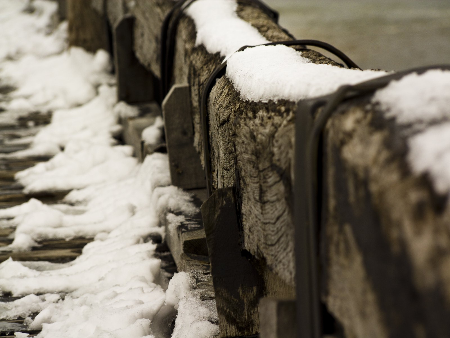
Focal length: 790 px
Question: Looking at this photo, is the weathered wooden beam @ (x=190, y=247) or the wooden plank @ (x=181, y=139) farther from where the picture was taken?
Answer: the wooden plank

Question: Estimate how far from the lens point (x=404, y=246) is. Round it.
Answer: approx. 108 cm

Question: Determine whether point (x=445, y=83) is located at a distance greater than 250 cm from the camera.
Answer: no

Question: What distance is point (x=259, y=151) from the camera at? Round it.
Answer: approx. 140 cm

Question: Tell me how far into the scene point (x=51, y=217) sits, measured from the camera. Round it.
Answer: approx. 227 cm

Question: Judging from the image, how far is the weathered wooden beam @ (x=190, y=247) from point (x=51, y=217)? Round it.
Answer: approx. 58 cm

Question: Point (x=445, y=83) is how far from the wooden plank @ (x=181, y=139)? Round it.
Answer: approx. 106 cm

